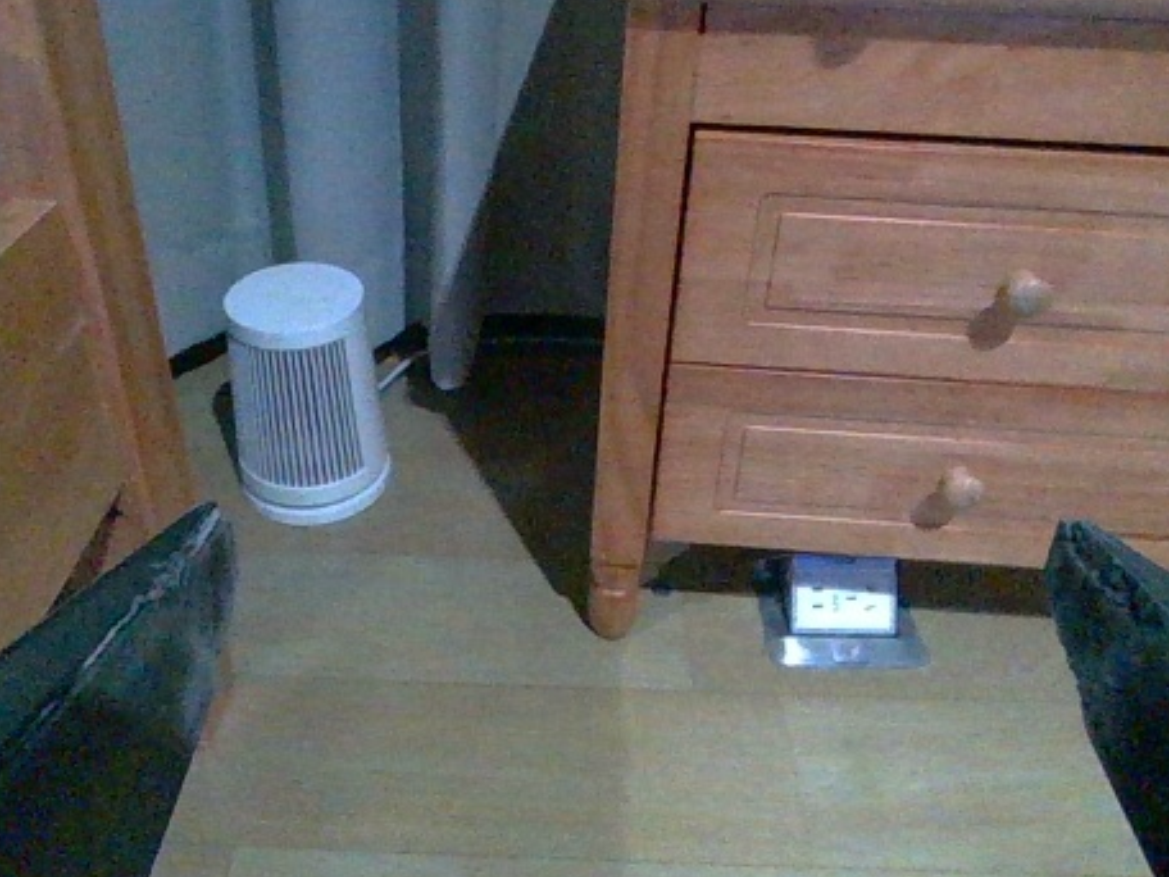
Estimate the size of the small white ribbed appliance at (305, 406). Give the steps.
Physical size: about 22.5 cm
Endpoints: (282, 265), (324, 523)
Size in the image = sqrt((324 - 282)^2 + (523 - 265)^2) = 261 px
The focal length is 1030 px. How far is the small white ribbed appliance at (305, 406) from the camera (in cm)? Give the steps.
Depth = focal length * physical size / size in the image = 1030 * 22.5 / 261 = 88.8 cm
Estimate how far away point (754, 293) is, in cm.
59.3
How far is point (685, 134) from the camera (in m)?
0.542
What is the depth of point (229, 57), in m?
0.879
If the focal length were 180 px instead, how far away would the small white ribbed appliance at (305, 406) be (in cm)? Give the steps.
Depth = focal length * physical size / size in the image = 180 * 22.5 / 261 = 15.5 cm
